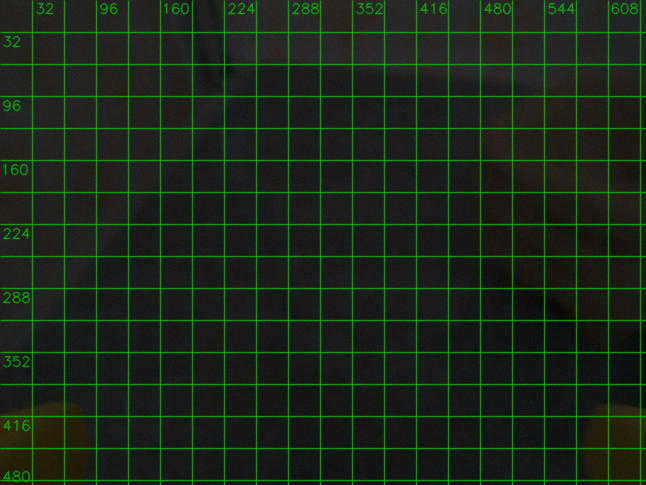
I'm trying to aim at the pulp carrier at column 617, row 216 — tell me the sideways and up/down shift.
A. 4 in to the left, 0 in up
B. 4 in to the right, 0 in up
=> B. 4 in to the right, 0 in up
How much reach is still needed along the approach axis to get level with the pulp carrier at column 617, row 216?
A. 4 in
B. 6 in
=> A. 4 in
